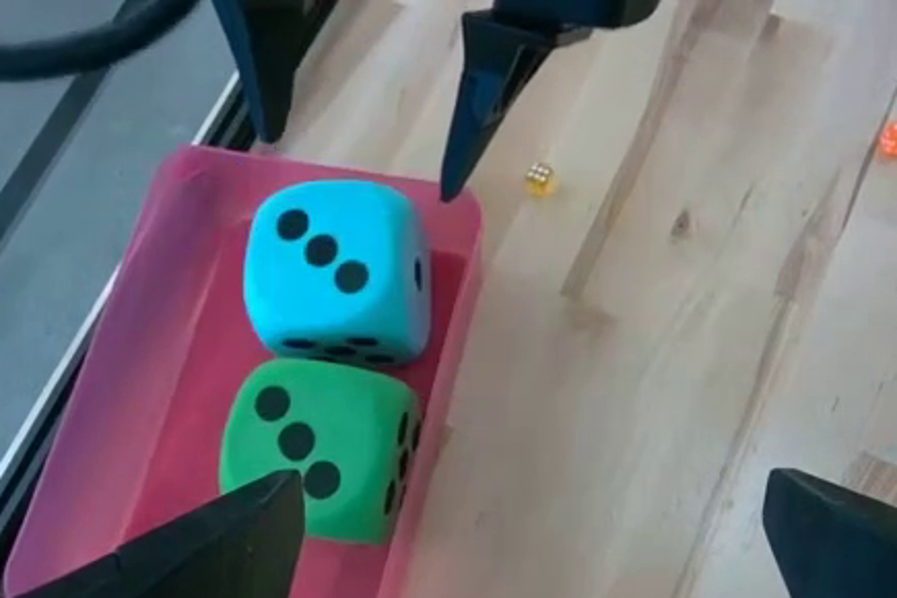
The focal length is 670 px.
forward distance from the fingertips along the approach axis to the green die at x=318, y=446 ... 17.5 cm.
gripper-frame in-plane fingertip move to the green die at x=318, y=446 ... 8.2 cm left, 7.6 cm down.
